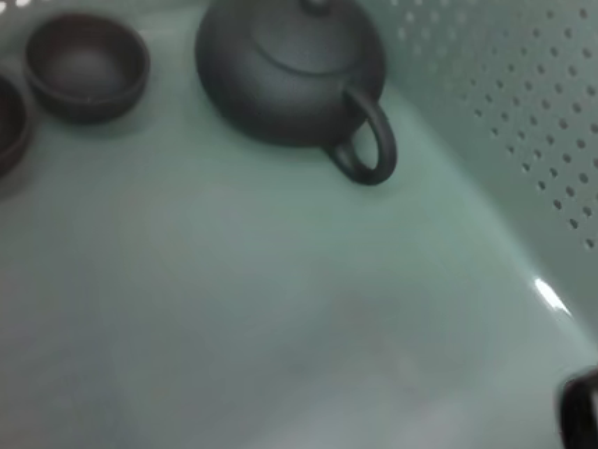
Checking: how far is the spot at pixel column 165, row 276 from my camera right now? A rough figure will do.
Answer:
32 cm
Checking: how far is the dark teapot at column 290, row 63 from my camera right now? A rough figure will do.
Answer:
33 cm
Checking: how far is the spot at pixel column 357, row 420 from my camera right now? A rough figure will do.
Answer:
31 cm
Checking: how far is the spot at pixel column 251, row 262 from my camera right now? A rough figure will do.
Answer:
33 cm
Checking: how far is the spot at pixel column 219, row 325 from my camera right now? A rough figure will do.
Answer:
32 cm
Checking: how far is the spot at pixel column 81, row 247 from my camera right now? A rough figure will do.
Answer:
32 cm
